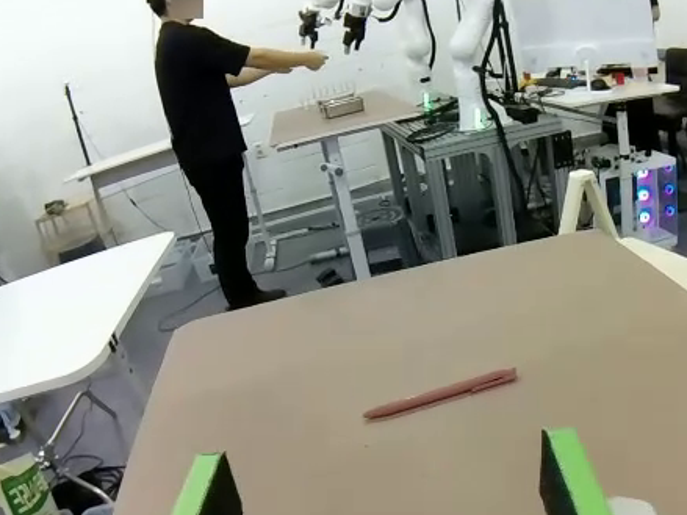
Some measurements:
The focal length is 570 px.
depth reading for pixel (539, 66):
241cm.
lens-to-pixel (96, 115) distance:
380cm.
farther one between pixel (388, 410) and pixel (426, 129):
Pixel (426, 129).
depth order pixel (471, 227) vs pixel (376, 205) - farther:
Pixel (376, 205).
pixel (91, 85) observed depth:
372cm.
real distance pixel (388, 410) to pixel (471, 227):
233cm.
